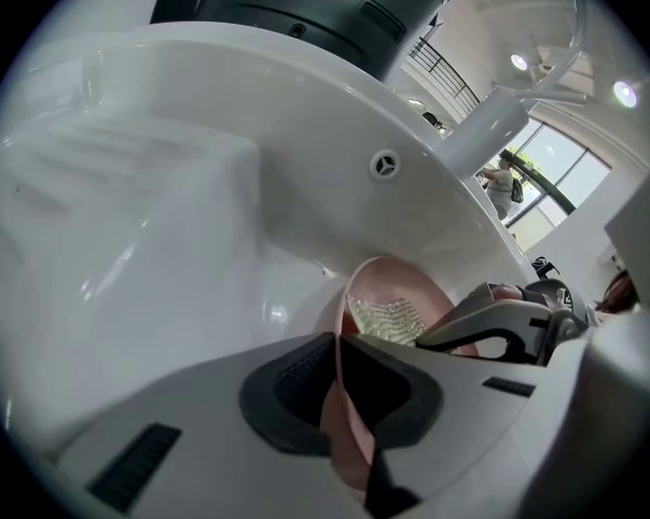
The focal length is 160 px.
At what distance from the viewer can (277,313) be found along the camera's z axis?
0.435 ft

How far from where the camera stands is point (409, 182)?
13.2 cm

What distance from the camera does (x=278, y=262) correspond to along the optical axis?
0.501 ft

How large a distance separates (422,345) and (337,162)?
18.5 cm

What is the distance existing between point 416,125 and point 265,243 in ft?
0.76

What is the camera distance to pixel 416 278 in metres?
0.20

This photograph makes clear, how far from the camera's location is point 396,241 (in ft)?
0.59

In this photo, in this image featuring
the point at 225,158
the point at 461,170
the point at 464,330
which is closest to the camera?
the point at 225,158

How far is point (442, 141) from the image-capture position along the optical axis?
0.14 meters

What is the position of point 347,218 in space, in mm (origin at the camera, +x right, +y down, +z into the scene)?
(22, -41, 156)

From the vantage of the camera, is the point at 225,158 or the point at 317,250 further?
the point at 317,250

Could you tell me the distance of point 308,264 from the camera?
0.558 feet

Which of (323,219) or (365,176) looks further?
(323,219)

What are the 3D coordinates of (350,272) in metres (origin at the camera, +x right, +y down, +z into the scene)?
(0.031, 0.016, 0.189)

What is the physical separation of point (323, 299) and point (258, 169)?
130mm

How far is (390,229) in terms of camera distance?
0.555ft

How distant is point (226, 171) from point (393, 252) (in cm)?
18.7

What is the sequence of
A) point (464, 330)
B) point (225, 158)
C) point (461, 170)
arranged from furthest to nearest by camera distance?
point (461, 170), point (464, 330), point (225, 158)

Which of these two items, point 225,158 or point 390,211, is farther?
point 390,211

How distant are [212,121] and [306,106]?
0.07 metres

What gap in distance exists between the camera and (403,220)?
0.16m

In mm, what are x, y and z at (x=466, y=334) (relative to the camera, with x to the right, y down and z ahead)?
(111, 61, 97)

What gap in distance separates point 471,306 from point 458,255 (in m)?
0.14
